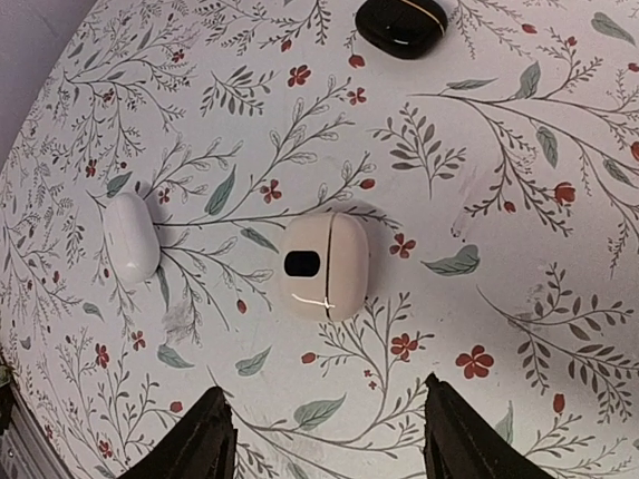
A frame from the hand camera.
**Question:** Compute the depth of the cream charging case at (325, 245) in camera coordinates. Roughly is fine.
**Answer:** 0.18 metres.

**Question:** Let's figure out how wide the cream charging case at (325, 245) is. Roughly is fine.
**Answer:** 0.04 metres.

